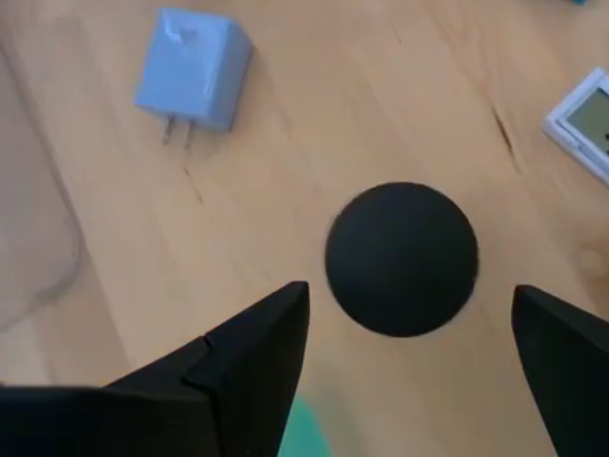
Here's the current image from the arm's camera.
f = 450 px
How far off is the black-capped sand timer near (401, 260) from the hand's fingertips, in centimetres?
2.0 centimetres

